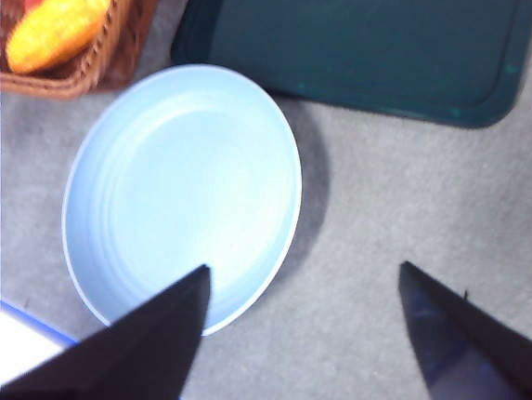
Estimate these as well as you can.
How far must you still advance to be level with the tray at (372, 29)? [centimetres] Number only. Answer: 21.1
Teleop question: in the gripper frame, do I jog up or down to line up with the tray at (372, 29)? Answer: up
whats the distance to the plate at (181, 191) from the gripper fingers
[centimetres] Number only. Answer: 22.4
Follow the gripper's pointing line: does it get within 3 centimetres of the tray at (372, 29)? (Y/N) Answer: N.
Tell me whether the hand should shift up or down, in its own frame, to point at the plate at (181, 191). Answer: down
